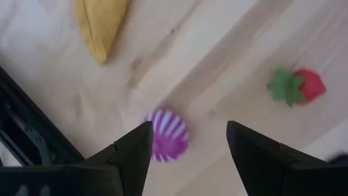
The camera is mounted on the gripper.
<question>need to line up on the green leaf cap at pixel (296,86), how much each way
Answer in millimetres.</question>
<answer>right: 94, up: 15</answer>
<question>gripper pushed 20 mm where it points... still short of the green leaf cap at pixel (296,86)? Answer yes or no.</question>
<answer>yes</answer>
